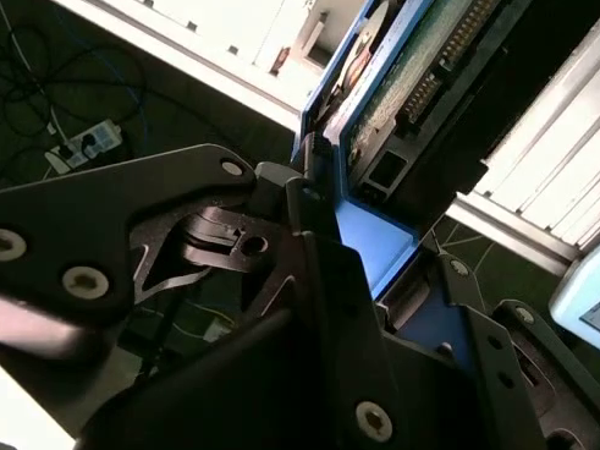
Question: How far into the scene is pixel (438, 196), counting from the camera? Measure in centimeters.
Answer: It's about 13.0 centimeters away.

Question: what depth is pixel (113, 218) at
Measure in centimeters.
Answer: Estimated at 8.2 centimeters.

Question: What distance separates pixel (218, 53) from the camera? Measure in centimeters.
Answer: The camera is 42.7 centimeters from pixel (218, 53).

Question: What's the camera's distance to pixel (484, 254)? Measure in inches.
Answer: Roughly 59.5 inches.

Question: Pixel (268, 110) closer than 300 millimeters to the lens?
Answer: No

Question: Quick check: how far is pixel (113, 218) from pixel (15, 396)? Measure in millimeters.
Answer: It comes to 30 millimeters.

